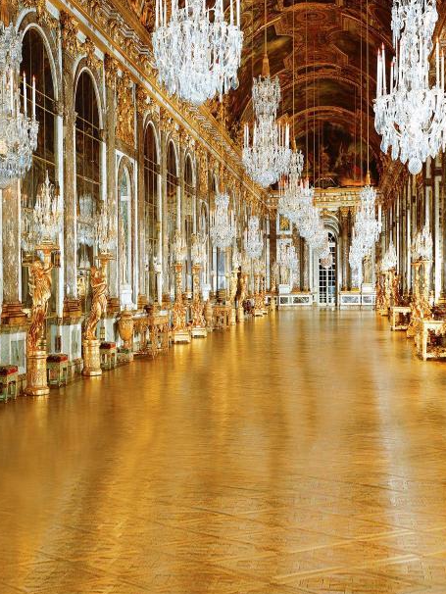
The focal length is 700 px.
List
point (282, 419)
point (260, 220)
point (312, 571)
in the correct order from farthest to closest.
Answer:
1. point (260, 220)
2. point (282, 419)
3. point (312, 571)

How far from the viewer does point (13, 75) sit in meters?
8.64

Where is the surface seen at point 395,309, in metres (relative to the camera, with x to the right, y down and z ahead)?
(5.55, 0.39, 22.34)

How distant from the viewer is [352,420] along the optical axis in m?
7.59

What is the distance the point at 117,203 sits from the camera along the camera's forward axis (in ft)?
48.7

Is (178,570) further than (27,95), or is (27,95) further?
(27,95)

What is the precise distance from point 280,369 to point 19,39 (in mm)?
6582

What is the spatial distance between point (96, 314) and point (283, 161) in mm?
4522

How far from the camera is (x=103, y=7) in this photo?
1397 cm

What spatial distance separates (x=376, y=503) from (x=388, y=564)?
3.32 ft

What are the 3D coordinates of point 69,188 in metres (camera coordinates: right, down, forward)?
(-2.67, -1.88, 12.23)

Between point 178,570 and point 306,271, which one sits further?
point 306,271

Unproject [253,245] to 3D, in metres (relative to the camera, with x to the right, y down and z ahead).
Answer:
(1.07, -1.81, 24.58)

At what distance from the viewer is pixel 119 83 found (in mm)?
15511

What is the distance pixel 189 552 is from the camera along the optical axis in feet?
13.0

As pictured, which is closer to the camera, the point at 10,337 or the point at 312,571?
the point at 312,571

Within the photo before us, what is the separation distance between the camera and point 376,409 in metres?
8.24

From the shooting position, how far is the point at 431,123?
872cm

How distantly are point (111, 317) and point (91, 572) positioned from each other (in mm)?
10606

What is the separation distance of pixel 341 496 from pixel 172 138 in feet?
55.7

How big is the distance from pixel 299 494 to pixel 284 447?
140 cm

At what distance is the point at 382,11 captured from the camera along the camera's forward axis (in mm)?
22388

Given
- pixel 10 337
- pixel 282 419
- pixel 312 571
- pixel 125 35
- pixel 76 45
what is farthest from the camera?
pixel 125 35
